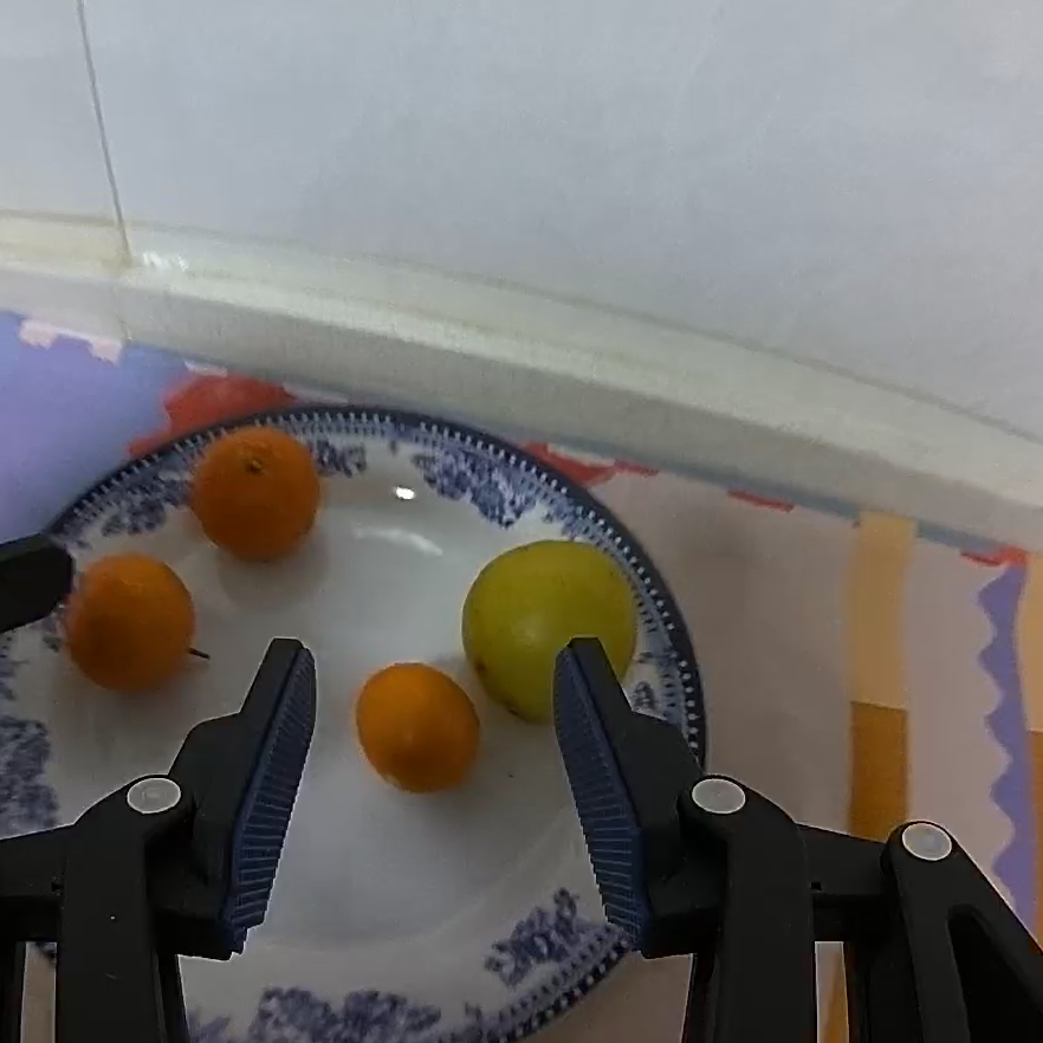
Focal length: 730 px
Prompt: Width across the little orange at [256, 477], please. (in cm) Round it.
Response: 4 centimeters

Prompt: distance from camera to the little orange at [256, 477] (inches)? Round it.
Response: 8 inches

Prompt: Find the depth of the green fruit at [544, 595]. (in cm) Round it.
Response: 18 centimeters

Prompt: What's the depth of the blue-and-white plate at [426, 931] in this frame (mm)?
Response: 157 millimeters

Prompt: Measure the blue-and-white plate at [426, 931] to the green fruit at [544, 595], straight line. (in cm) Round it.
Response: 9 centimeters

